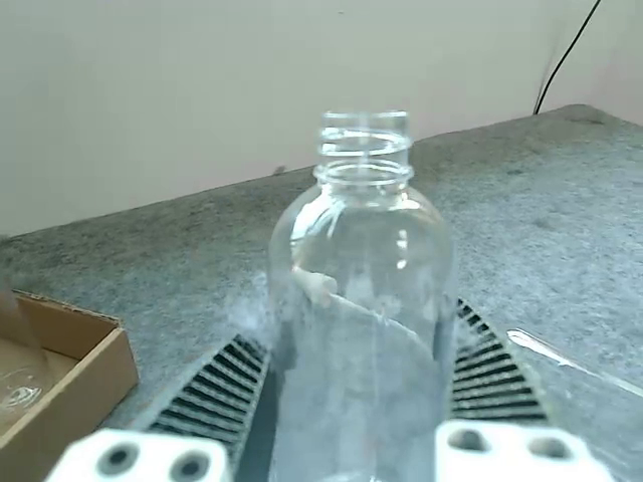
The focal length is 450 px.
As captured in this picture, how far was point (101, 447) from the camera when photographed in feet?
0.248

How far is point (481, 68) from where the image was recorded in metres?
0.560

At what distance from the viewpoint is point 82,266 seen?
1.172ft

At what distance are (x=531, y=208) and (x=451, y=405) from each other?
0.371 metres

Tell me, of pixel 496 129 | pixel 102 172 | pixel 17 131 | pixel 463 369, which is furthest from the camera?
pixel 496 129

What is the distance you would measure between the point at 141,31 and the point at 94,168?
12.3 centimetres

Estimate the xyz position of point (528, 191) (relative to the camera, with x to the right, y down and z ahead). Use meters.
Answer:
(0.203, -0.048, 0.444)

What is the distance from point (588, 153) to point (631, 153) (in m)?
0.048

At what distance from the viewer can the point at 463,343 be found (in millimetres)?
104

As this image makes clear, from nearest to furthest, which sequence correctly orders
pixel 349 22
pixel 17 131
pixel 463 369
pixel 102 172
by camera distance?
pixel 463 369
pixel 17 131
pixel 102 172
pixel 349 22

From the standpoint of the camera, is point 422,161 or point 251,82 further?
point 422,161

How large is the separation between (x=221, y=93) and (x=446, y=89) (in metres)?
0.278

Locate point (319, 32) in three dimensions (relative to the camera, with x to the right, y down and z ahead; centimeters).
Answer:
(-0.1, -20.3, 44.5)

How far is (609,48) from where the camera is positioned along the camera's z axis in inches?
25.66

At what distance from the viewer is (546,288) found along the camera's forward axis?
31.9cm

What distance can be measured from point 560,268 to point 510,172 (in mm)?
173

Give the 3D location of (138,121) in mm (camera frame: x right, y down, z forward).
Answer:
(-162, -106, 404)

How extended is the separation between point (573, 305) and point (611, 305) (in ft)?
0.082

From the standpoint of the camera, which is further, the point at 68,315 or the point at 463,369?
the point at 68,315

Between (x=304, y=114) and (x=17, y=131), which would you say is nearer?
(x=17, y=131)

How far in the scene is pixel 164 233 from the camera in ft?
1.296

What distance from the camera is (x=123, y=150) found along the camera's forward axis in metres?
0.408

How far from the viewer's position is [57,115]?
14.71 inches
